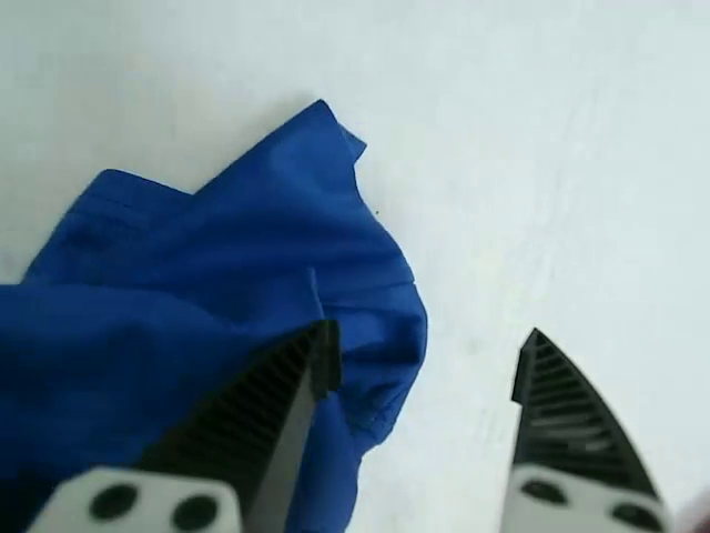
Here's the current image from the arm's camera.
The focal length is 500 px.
- the point at [256, 116] depth (from camera): 17.1 centimeters
- the point at [91, 17] depth (from camera): 16.5 centimeters
- the point at [660, 324] depth (from camera): 18.8 centimeters
- the point at [135, 210] depth (from camera): 16.4 centimeters
- the point at [494, 207] depth (from camera): 18.1 centimeters
- the point at [142, 108] depth (from camera): 16.7 centimeters
- depth to the point at [438, 223]: 17.8 centimeters
- the point at [142, 108] ↔ the point at [438, 223] distance: 10.7 centimeters
